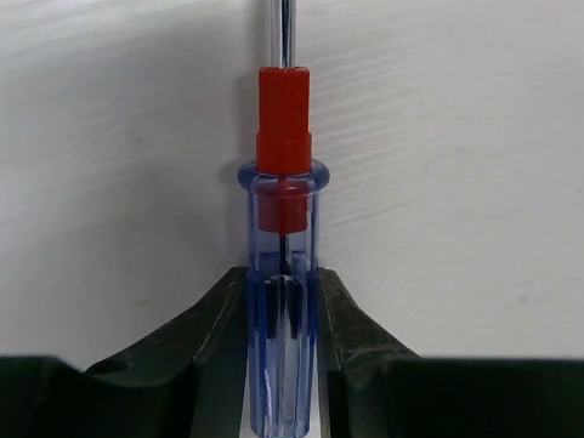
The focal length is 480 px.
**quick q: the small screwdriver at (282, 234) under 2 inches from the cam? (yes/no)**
no

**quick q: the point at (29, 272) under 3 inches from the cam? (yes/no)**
no

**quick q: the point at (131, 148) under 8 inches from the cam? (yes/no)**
yes

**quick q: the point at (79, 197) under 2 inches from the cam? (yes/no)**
no

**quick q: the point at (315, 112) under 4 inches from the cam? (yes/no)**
no

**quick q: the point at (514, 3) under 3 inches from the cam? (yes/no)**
no

